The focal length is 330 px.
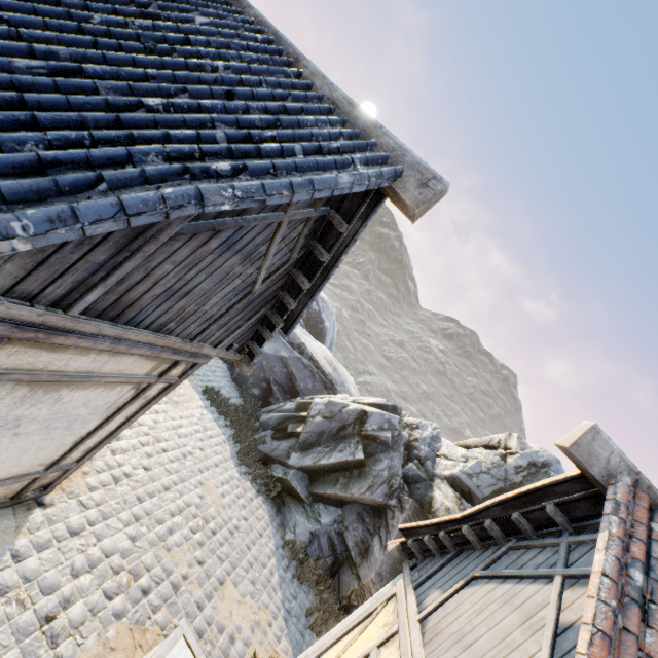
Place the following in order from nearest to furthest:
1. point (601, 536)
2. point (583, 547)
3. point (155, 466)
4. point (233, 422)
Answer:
point (601, 536) < point (583, 547) < point (155, 466) < point (233, 422)

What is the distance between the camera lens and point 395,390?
54250mm

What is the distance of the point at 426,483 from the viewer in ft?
33.0

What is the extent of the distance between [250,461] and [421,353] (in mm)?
74149

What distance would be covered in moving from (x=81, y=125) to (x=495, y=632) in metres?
5.05

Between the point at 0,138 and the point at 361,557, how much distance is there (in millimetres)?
10493

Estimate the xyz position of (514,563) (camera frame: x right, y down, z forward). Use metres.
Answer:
(2.03, 2.57, 3.60)

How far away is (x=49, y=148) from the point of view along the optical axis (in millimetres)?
1668

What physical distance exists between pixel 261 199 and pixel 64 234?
3.47 feet

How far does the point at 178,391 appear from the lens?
9359 millimetres

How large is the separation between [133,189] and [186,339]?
2395 mm

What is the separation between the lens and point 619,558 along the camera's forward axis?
2391 millimetres

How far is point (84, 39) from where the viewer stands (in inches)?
89.0

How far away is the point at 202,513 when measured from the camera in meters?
6.82

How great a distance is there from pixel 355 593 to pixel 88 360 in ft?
28.8

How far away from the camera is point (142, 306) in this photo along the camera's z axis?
114 inches

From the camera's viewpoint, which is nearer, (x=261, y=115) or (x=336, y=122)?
(x=261, y=115)

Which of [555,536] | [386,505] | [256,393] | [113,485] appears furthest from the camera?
[256,393]

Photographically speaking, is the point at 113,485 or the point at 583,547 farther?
the point at 113,485

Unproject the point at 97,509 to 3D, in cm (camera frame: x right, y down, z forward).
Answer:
(-355, 276, 503)

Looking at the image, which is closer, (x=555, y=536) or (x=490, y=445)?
(x=555, y=536)

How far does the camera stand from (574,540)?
128 inches

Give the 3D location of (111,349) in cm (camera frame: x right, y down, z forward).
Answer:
(-194, 18, 294)
